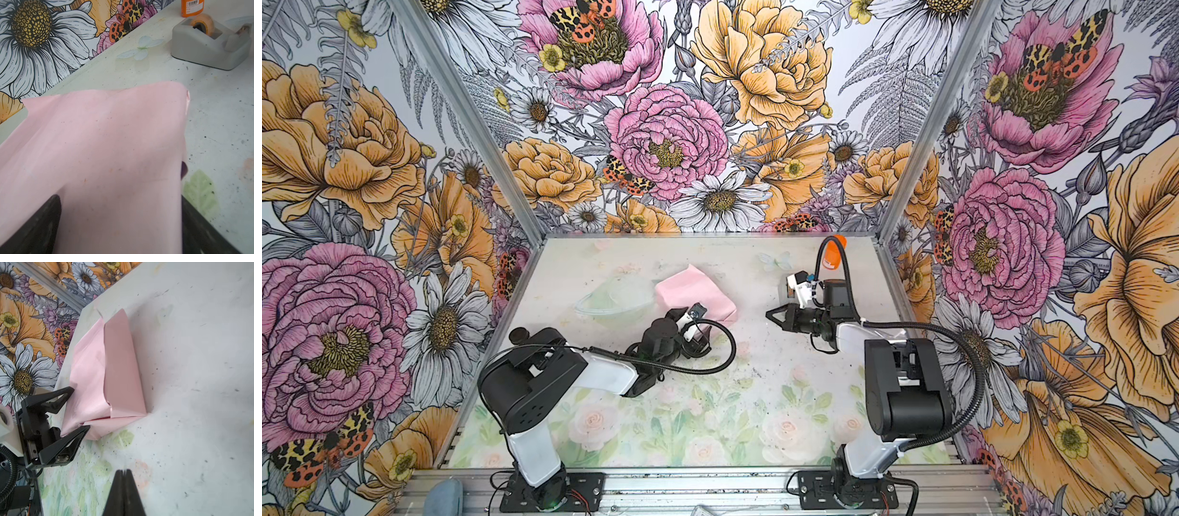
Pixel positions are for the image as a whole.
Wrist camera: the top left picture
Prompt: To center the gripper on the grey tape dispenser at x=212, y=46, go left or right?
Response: right

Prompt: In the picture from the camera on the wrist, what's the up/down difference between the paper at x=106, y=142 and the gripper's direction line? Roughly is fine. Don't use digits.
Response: up: two centimetres

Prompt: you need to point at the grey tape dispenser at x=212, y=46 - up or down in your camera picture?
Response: up

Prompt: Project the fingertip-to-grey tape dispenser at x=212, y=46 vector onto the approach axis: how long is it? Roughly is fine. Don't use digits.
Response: nineteen centimetres

